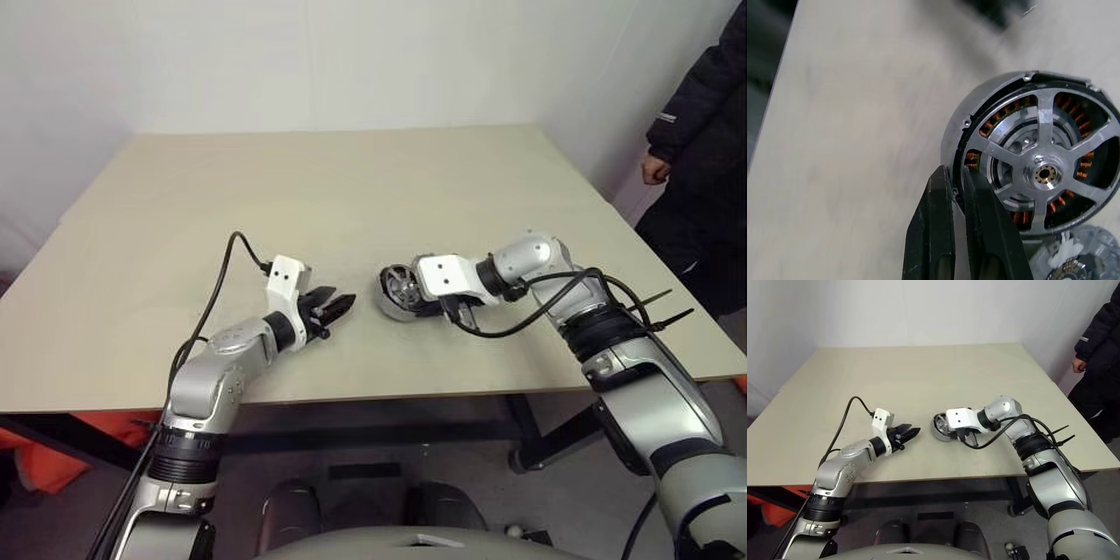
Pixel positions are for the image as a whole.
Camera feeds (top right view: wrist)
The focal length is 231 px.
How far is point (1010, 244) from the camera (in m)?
0.062
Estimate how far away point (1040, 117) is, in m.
0.088
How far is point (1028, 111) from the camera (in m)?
0.091
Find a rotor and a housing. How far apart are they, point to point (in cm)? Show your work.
Rotor: at (1044, 172), depth ≈ 9.5 cm
Housing: at (1036, 153), depth ≈ 9.1 cm
Gap in the image plane ≈ 1.0 cm
Depth gap = 9.5 − 9.1 = 0.4 cm
Total distance = √(gap in the image plane² + depth gap²) = √(1.0² + 0.4²) = 1.1 cm
